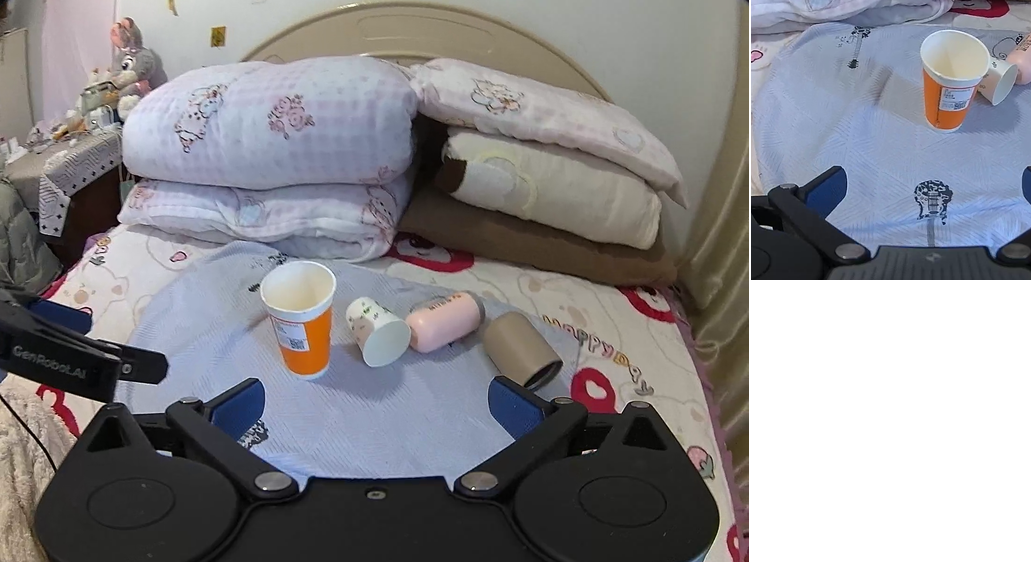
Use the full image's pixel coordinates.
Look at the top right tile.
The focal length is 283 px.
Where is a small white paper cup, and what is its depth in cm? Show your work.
Position in the image: (1000, 84)
Opposite edges: (989, 101), (1006, 61)
Span in the image = sqrt((1006 - 989)^2 + (101 - 61)^2) = 43 px
True span ≈ 6.8 cm
Depth = focal length * true span / span in the image = 283 * 6.8 / 43 = 44.8 cm
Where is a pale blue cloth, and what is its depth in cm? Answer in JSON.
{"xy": [860, 135], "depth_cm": 40.5}
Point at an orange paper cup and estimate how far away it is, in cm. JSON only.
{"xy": [952, 84], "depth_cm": 32.1}
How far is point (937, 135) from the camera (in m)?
0.421
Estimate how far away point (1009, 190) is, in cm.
37.0
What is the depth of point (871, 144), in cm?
39.9
